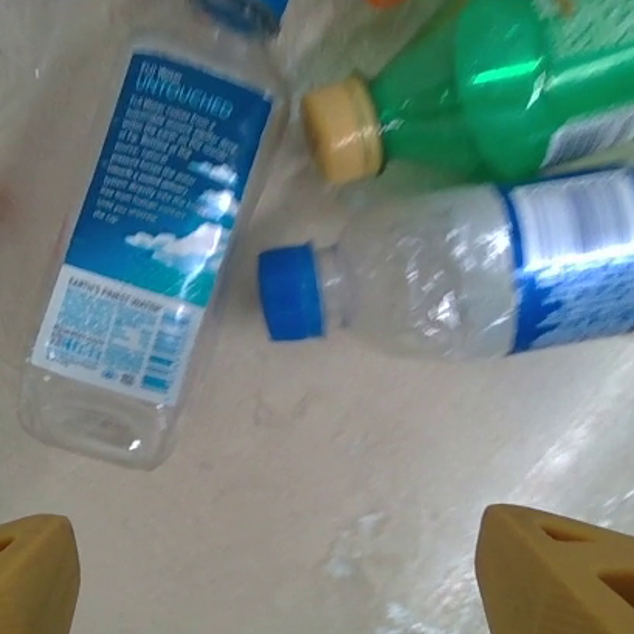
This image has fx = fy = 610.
Query: Scanning the picture left to right like English text, which would you reach first, the blue-labelled bottle at (199,93) or the green bottle at (580,47)?
Result: the blue-labelled bottle
Query: If the green bottle at (580,47) is tapped gently on its left side as the camera sees it, so it shifts a bit, are the blue-labelled bottle at (199,93) and the green bottle at (580,47) further apart or closer together afterwards?
Result: further apart
